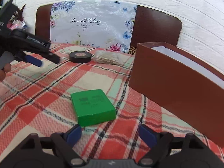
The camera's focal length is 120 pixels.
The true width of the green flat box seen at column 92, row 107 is 5.7 cm.
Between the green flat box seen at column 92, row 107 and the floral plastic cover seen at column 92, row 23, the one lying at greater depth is the floral plastic cover.
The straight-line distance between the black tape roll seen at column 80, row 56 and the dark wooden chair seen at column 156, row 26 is 33.8 cm.
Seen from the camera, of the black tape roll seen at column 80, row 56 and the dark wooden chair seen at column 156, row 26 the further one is the dark wooden chair.
